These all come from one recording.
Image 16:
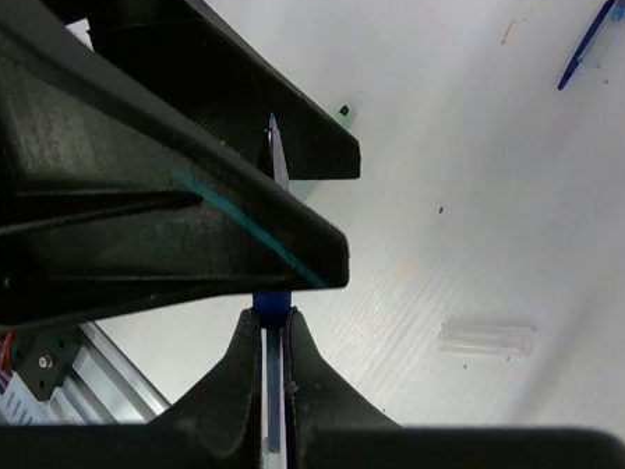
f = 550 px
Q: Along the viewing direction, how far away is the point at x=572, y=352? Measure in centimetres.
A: around 25.9cm
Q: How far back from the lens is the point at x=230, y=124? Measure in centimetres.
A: around 16.0cm
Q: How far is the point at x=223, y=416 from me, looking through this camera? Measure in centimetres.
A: around 7.9cm
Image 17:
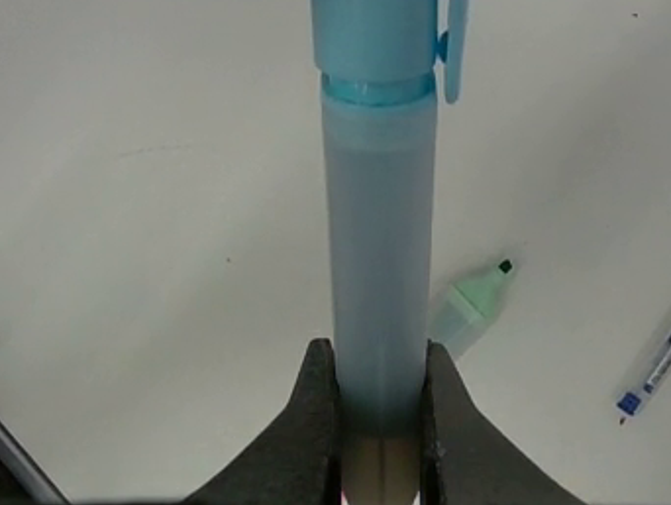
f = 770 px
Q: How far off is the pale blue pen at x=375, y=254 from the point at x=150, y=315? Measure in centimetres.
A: around 32.0cm
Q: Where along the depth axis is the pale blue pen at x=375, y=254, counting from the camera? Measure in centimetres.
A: around 9.9cm
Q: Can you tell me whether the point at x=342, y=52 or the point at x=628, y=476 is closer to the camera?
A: the point at x=342, y=52
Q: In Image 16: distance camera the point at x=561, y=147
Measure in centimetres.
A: around 27.1cm
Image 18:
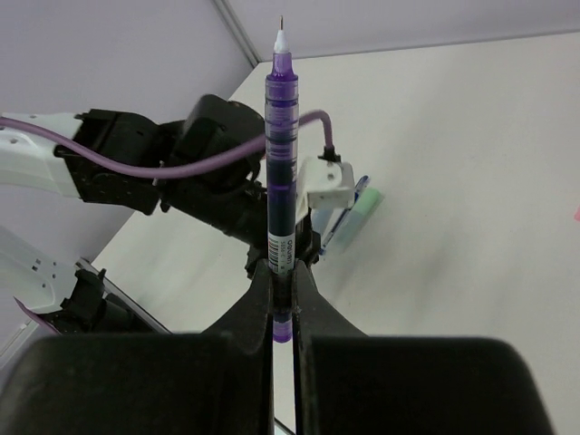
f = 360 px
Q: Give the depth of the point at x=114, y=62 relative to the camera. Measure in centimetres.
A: around 79.2cm
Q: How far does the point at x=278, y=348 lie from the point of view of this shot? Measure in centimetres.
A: around 8.8cm
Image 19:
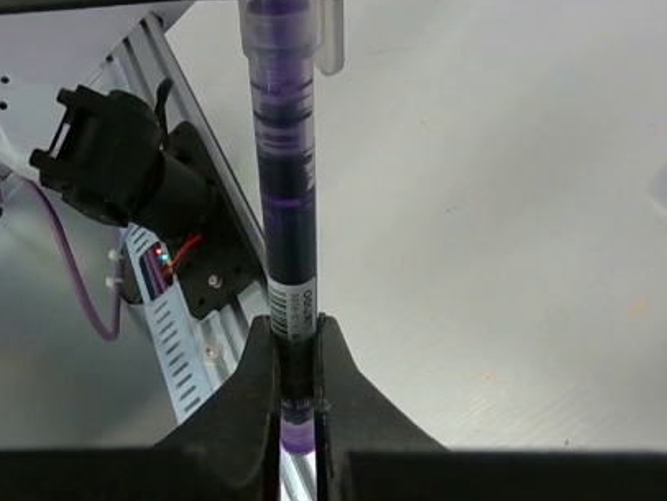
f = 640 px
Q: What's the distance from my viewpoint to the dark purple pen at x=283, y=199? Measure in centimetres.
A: around 10.9cm
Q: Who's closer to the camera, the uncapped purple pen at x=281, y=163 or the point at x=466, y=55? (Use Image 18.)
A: the uncapped purple pen at x=281, y=163
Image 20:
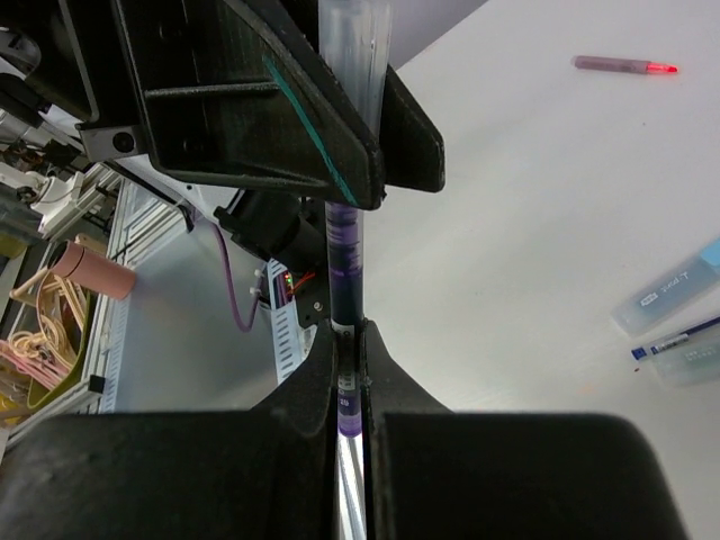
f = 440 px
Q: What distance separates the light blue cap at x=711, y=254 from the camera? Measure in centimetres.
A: around 31.8cm
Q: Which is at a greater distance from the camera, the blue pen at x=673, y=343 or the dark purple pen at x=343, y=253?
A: the blue pen
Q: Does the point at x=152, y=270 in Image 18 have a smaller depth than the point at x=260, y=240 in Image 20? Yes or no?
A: no
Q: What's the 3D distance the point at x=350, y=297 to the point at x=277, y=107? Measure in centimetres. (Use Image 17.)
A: around 30.5cm
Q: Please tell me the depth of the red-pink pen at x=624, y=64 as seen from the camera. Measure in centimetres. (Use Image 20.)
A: around 44.1cm
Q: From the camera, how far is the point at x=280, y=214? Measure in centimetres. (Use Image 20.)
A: around 48.8cm
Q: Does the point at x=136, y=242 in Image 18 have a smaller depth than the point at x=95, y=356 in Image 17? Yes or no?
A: no
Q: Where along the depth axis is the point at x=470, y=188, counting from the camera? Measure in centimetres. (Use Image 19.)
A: around 41.6cm
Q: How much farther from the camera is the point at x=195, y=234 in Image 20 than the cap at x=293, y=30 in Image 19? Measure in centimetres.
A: 71.3cm
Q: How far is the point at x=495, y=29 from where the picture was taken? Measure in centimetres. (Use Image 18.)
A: around 63.1cm
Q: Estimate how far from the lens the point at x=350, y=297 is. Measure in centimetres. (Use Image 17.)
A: around 10.5cm
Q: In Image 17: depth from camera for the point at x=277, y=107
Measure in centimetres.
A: around 39.8cm
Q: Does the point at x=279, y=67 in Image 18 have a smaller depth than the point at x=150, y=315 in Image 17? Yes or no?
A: yes
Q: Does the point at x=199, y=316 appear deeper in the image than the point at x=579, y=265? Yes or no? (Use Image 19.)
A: yes
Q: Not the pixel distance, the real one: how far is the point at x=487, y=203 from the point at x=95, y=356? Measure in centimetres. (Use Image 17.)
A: around 21.7cm
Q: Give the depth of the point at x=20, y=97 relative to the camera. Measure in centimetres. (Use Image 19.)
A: around 41.5cm
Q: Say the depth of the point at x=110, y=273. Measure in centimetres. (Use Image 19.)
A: around 59.4cm
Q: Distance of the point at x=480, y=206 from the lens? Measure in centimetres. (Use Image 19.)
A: around 40.8cm
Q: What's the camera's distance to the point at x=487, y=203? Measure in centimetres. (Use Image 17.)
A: around 35.0cm
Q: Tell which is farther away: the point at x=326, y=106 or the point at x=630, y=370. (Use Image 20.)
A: the point at x=630, y=370
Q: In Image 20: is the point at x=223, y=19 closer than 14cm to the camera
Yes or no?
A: yes
